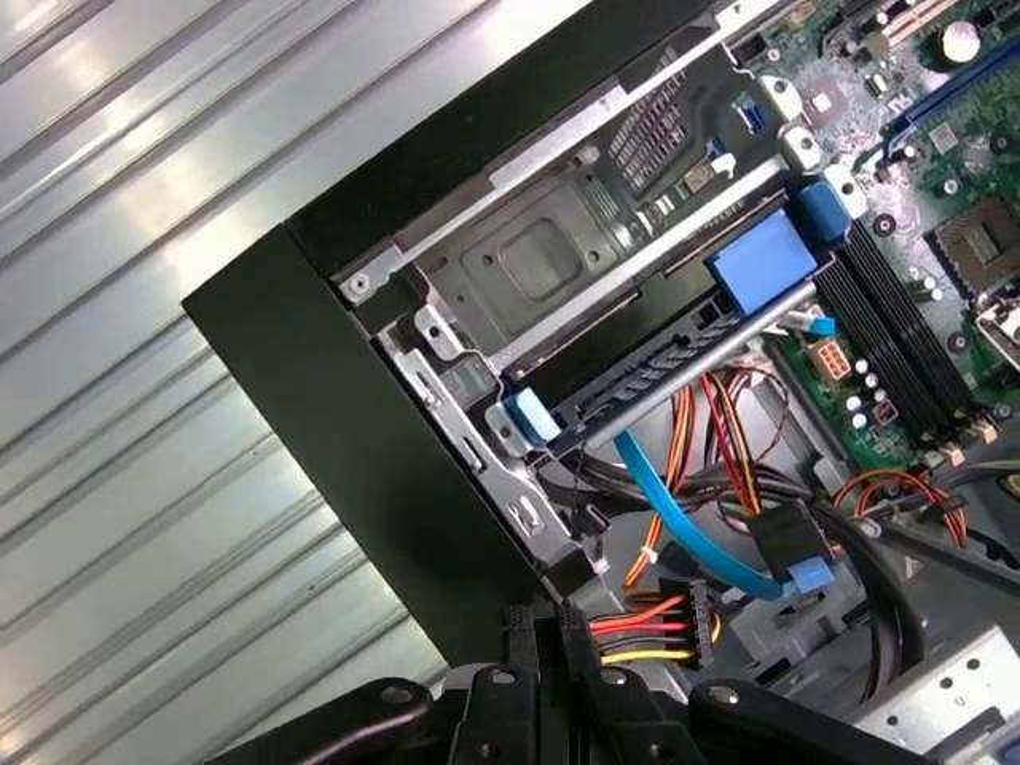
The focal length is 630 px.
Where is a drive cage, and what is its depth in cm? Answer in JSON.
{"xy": [542, 263], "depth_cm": 33.9}
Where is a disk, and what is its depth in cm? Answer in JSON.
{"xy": [646, 381], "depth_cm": 20.0}
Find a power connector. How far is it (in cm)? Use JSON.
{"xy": [698, 623], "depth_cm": 17.6}
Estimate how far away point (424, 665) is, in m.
0.35
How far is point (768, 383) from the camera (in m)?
0.34
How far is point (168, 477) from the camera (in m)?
0.34
